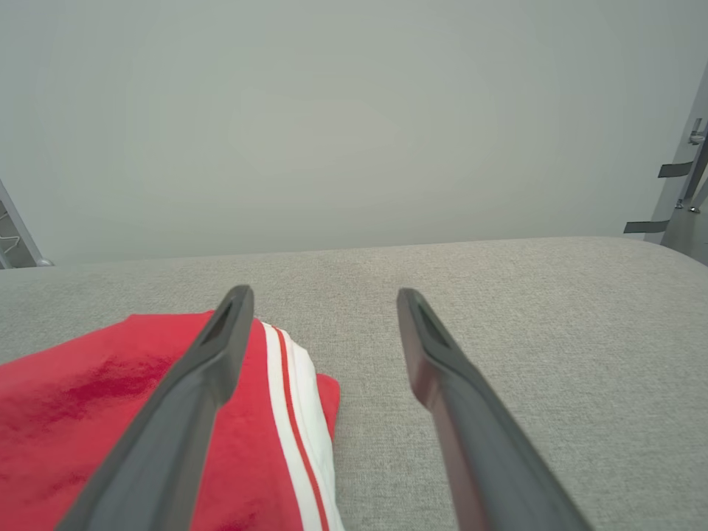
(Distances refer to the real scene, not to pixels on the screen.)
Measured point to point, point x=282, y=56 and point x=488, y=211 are 37.4 centimeters apart.
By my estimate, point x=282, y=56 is 47.4 centimeters from the camera.
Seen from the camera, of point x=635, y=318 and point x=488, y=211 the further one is point x=488, y=211.
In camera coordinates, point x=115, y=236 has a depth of 64.0 centimeters.
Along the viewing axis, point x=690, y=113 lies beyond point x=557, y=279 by 15.7 centimeters.
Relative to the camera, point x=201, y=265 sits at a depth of 39.0 centimeters.
